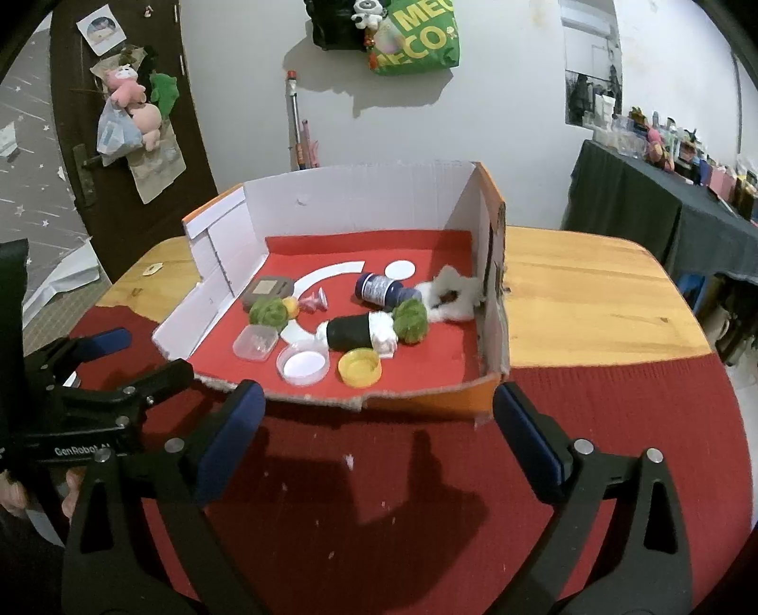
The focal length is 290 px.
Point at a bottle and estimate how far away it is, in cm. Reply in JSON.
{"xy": [383, 291], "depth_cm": 25.1}
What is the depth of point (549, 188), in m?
1.067
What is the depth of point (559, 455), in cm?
6.1
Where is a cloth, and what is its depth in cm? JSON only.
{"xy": [609, 193], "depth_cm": 74.3}
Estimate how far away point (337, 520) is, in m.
0.134
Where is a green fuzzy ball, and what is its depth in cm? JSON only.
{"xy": [411, 325], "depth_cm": 21.4}
